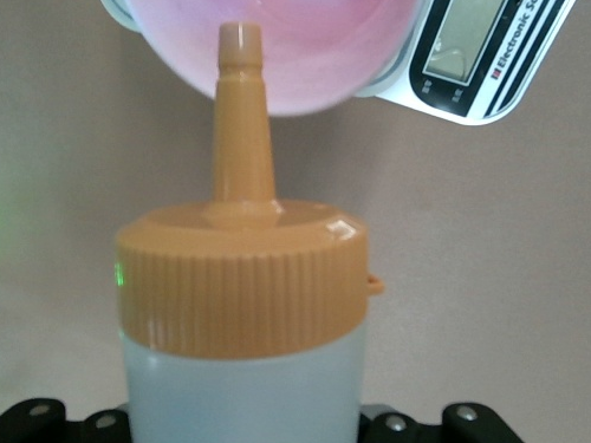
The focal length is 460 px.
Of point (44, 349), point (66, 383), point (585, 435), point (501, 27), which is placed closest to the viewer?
point (501, 27)

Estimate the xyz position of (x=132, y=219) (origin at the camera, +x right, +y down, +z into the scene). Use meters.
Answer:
(-0.122, -0.002, 0.343)

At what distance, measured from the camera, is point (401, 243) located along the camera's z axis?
0.953 ft

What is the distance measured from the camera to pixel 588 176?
0.23 meters

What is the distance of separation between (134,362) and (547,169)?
22.9cm

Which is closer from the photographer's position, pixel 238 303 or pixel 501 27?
pixel 238 303

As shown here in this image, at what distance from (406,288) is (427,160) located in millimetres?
99

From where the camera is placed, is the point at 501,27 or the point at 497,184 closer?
the point at 501,27

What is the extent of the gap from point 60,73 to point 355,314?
0.25 meters

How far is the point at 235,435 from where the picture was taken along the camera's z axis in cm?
8.1

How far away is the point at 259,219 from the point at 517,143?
0.19 meters

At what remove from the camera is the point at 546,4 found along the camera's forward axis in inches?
7.01

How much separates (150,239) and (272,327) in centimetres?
2.7

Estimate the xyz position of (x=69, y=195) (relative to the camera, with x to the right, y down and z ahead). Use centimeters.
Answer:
(-17.2, -2.0, 34.7)

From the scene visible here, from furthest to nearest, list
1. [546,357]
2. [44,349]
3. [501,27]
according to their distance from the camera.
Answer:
[44,349], [546,357], [501,27]

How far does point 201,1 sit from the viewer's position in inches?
5.48

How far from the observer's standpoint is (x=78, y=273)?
40.3 centimetres

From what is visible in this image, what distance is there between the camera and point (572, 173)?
235mm

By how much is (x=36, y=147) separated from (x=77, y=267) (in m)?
0.12

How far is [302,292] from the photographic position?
79 mm

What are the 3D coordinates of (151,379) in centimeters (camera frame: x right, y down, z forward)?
(-2.6, 2.9, 8.3)

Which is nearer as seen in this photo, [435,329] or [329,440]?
[329,440]

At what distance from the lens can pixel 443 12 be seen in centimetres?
18.8
